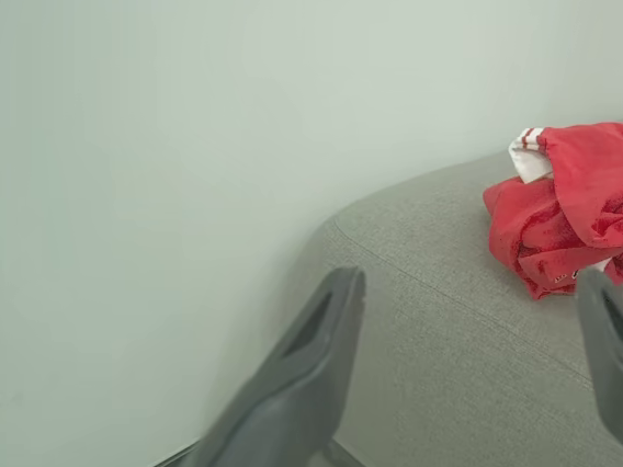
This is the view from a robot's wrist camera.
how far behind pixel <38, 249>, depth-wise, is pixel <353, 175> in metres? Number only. 0.179
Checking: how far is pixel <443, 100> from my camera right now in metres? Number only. 0.689
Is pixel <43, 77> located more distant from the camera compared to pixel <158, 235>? no
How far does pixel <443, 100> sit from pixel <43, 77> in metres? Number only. 0.443
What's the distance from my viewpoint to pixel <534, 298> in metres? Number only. 0.395
